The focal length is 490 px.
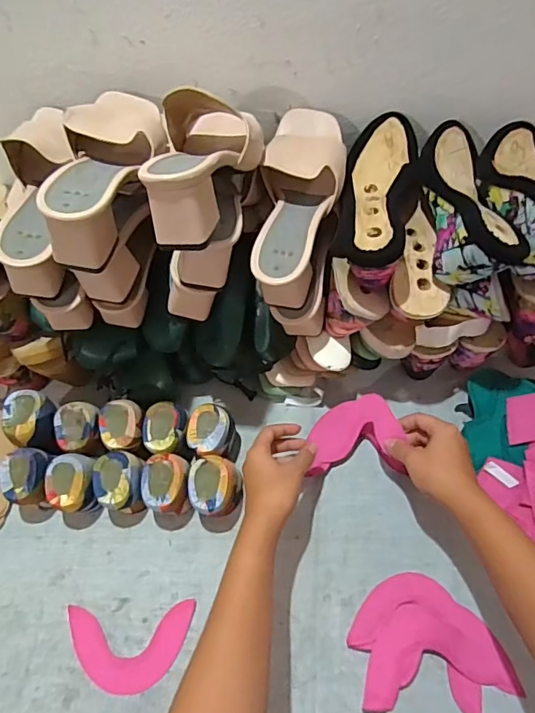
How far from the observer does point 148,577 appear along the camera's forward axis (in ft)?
1.777

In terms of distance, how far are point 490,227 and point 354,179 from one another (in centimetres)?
18.0

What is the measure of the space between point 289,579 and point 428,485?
0.185m

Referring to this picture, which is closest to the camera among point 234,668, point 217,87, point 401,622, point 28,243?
point 234,668

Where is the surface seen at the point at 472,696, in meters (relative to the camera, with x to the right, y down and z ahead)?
(0.193, 0.320, 0.466)

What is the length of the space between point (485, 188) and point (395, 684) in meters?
0.509

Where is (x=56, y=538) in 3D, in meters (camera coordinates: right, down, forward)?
(-0.242, 0.209, 0.569)

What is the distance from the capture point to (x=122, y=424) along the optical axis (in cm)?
57.1

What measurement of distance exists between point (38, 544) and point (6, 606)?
2.62 inches

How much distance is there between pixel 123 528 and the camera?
22.56 inches

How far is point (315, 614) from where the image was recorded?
512mm

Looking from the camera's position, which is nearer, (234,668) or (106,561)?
(234,668)

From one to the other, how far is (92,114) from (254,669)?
1.639 feet

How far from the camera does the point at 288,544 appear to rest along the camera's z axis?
1.797 feet

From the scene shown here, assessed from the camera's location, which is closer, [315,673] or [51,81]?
[315,673]

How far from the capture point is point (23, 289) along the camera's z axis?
474 millimetres

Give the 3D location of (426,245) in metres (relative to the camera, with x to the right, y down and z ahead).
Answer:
(0.175, -0.122, 0.545)

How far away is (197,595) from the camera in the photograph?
529 millimetres

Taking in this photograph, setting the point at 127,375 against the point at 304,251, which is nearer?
the point at 304,251

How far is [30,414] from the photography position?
556mm

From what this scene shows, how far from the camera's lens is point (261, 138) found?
1.553 ft

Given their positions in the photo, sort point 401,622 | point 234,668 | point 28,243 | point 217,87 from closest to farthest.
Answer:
point 234,668 < point 28,243 < point 401,622 < point 217,87

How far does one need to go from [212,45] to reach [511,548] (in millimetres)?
549
